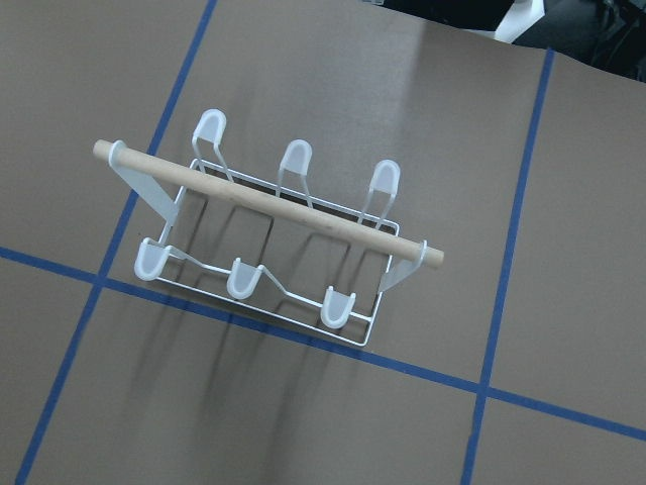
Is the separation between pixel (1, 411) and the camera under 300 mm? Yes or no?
no
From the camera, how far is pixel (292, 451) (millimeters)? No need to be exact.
445 mm
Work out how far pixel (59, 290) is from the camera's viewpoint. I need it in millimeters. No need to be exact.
465 mm
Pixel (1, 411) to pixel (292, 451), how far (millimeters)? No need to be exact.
276 mm
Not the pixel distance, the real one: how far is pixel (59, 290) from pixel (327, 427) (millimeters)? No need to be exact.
298 mm
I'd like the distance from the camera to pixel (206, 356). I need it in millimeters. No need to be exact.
459 mm
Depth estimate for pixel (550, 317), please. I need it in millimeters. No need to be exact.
489 mm
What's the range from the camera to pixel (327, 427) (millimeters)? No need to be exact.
452 mm
